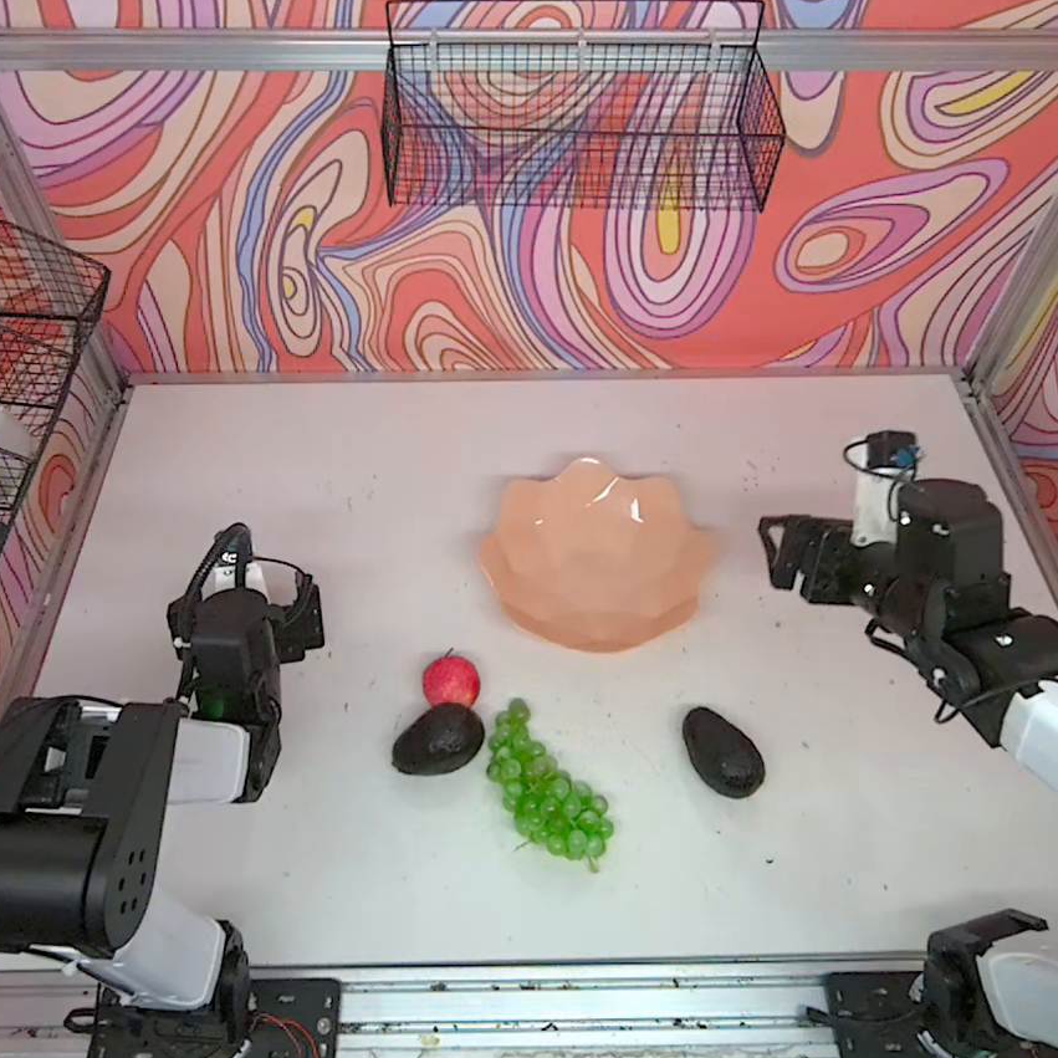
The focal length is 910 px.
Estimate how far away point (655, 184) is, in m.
1.07
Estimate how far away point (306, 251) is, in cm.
112.7
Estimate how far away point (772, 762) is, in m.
0.89
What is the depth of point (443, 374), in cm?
128.4
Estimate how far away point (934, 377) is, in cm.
127.8
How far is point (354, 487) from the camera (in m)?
1.12
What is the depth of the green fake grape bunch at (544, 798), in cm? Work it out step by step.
Opposite edges: (488, 743), (599, 853)
Real size ≈ 14.3 cm
Size in pixels = √((599 - 488)² + (853 - 743)²) = 156 px
Distance = focal length × real size / size in pixels = 910 × 14.3 / 156 = 83.4 cm
